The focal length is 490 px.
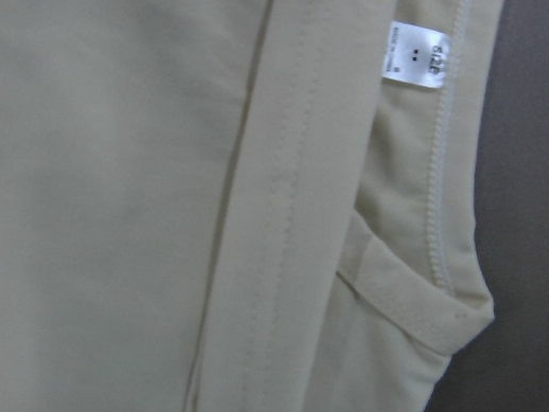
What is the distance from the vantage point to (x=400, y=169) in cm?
16.3

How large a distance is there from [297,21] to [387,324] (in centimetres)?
10.2

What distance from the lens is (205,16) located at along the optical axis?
15.4 centimetres

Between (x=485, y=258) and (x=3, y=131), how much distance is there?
0.516 feet

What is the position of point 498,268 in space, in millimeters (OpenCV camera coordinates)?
(77, 21, 165)

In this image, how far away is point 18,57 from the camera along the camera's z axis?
0.480ft

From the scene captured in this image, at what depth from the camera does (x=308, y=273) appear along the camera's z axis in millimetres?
154

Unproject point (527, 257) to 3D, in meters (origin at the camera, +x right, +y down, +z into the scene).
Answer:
(0.087, 0.018, 0.166)

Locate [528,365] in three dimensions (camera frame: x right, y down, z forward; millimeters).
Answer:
(86, 54, 163)

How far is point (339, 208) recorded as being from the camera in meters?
0.156

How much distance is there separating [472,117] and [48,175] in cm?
13.7

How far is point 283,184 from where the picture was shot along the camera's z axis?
0.506 ft

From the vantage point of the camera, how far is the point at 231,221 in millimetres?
152

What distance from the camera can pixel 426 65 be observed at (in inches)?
6.59

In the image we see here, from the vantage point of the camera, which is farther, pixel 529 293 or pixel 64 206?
pixel 529 293

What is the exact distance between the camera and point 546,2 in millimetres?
171

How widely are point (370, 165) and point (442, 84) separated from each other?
0.127 ft

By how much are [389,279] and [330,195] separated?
3.4 cm

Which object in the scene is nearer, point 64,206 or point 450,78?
point 64,206

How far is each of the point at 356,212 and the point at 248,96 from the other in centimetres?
5.1

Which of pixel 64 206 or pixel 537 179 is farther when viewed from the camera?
pixel 537 179
